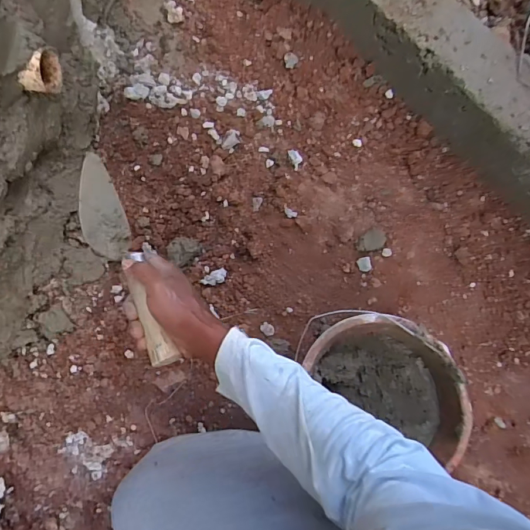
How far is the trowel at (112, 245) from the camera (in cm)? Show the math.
Opposite edges: (83, 157), (164, 365)
True size ≈ 26.6 cm
Size in pixels = √((164 − 83)² + (365 − 157)²) = 223 px
Focal length ≈ 420 px
Depth = focal length × true size / size in pixels = 420 × 26.6 / 223 = 50.1 cm
